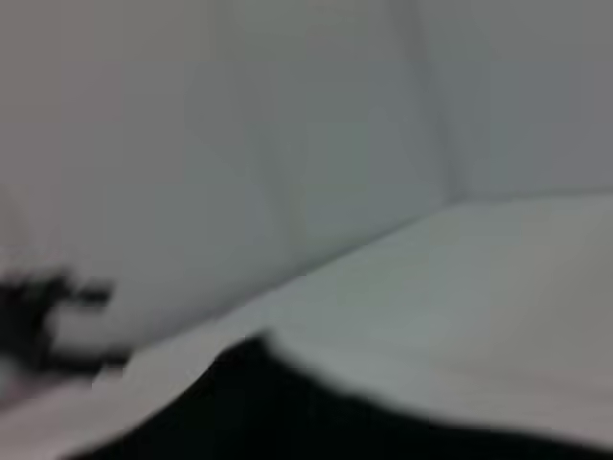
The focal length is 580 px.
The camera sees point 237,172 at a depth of 89 cm.
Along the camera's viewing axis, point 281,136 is 94 cm out.
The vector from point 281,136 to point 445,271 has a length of 34 cm.
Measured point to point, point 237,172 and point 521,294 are 45 cm apart.
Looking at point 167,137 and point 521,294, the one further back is point 167,137.
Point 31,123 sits 72 cm from the camera.
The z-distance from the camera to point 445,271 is 81 cm.
